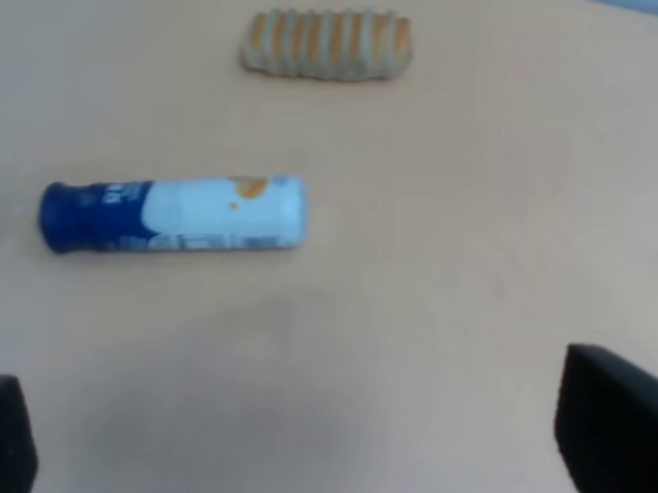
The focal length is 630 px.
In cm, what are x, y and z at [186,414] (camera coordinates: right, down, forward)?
(-8.9, 9.3, 37.9)

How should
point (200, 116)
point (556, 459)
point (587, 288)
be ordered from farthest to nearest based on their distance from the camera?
point (200, 116), point (587, 288), point (556, 459)

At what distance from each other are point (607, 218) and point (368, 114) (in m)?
0.199

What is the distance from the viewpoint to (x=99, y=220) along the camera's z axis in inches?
16.37

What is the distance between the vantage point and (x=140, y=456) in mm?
367

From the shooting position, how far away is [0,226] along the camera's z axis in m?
0.466

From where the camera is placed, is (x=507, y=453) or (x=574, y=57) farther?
(x=574, y=57)

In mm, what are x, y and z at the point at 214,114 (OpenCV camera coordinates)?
(-100, -120, 524)

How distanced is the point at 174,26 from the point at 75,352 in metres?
0.333

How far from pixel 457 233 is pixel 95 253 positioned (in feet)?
0.840

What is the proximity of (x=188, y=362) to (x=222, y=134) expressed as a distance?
20.1 cm

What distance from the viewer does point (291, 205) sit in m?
0.409

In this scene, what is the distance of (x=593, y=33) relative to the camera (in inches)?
21.89

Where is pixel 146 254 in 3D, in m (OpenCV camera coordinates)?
(-0.133, -0.004, 0.447)

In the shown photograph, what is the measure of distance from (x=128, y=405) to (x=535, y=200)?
0.308 meters

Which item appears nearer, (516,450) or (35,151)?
(516,450)

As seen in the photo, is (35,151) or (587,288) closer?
(587,288)

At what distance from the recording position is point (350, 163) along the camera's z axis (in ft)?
1.596

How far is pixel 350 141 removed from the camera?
500 mm

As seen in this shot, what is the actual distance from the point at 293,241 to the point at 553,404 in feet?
0.624

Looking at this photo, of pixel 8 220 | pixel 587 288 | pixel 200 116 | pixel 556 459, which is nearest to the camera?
pixel 556 459

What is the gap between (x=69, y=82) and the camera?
0.553m

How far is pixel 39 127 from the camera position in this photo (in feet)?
1.716
